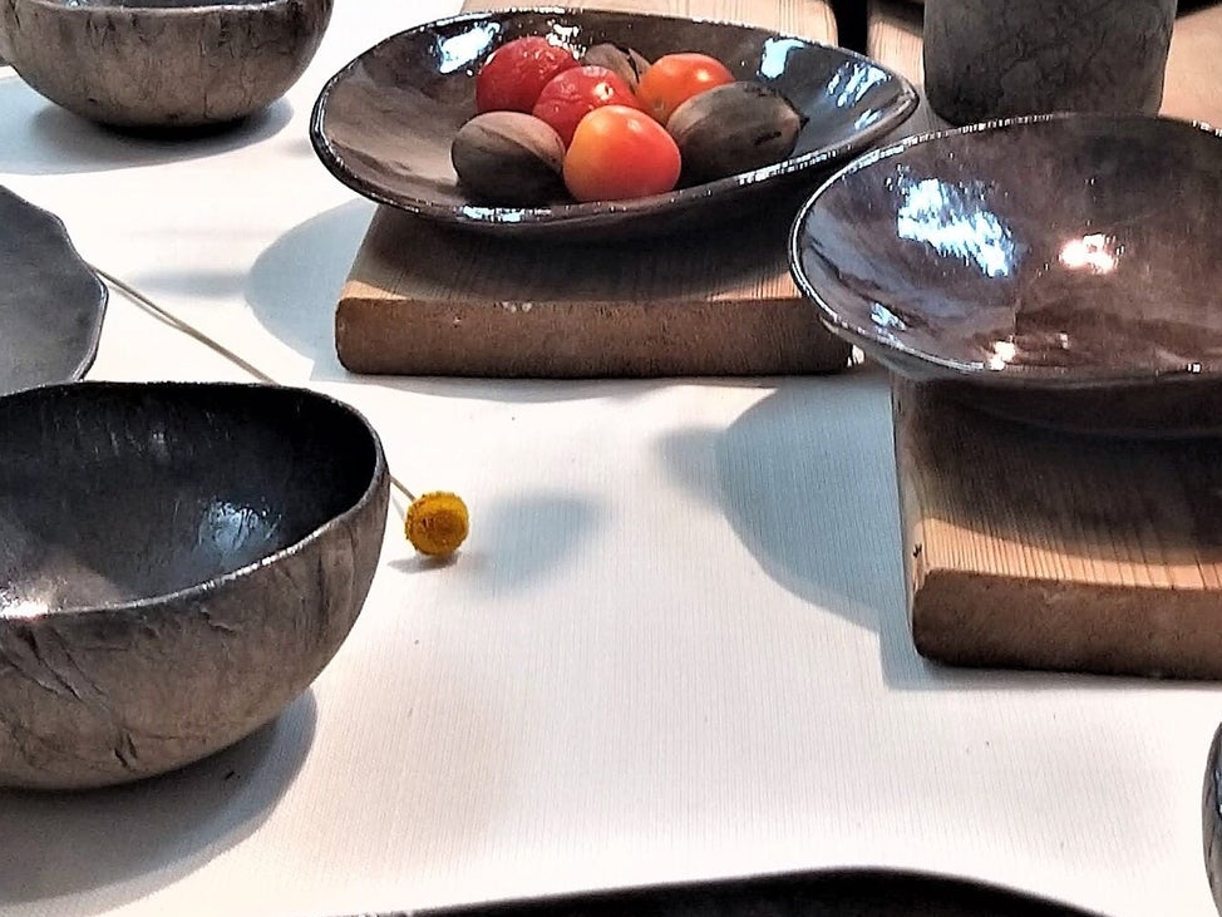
Prompt: How long would a straight line from pixel (x=354, y=775) to the black ceramic platter at pixel (x=437, y=99) be? A rough figure will do.
Response: roughly 36 centimeters

Prompt: depth of the wooden serving plank at pixel (x=1196, y=503)
A rough figure will do.
Response: Depth: 96 centimeters.

Prompt: Guess how far the black ceramic platter at pixel (x=437, y=99) is from the lens. A rough figure will do.
Response: Its depth is about 117 centimeters.

Prompt: i need the depth for the small black ceramic bowl at pixel (x=159, y=16)
A rough figure will do.
Response: About 117 centimeters from the camera.

Prompt: Would you say pixel (x=264, y=316) or pixel (x=93, y=565) is farther from the camera?
Response: Pixel (x=264, y=316) is further.

